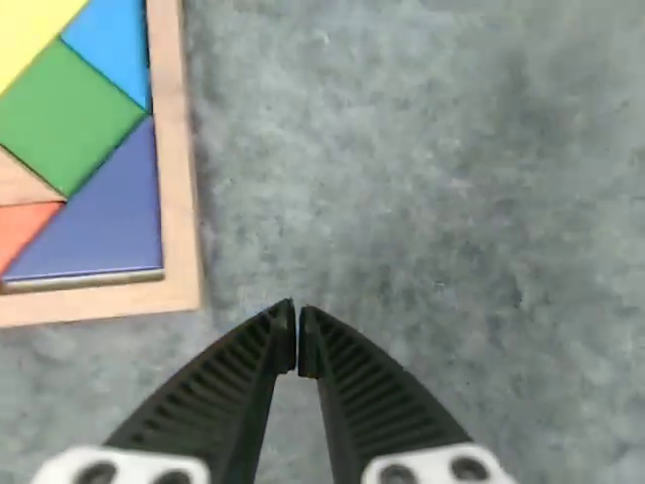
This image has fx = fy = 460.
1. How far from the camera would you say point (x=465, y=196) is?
Depth: 154 mm.
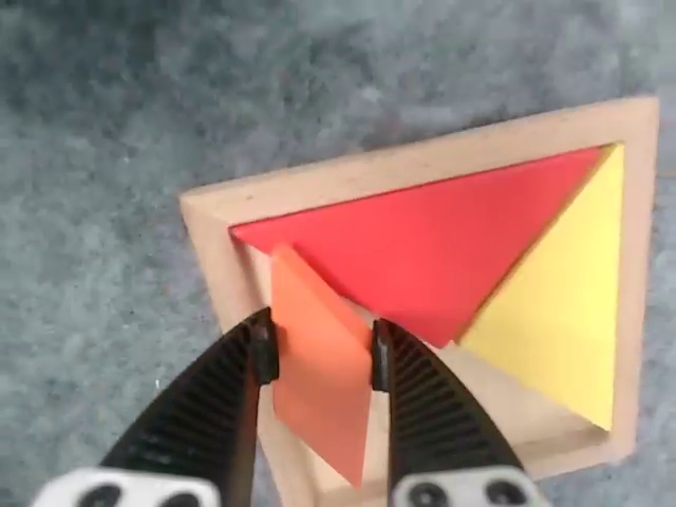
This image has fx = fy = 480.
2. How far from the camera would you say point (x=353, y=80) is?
Depth: 120 mm.
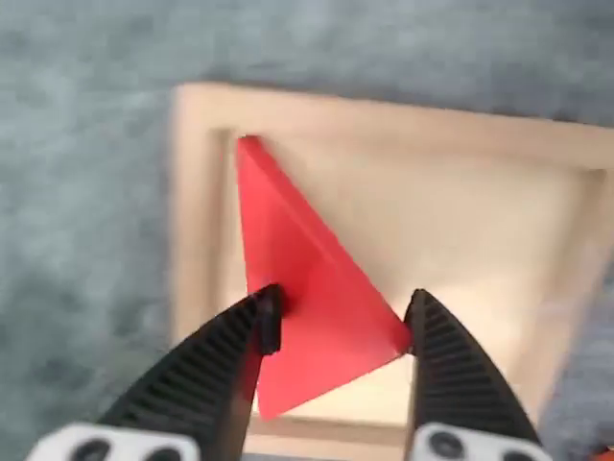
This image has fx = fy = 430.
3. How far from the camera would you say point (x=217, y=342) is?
Depth: 100 mm.
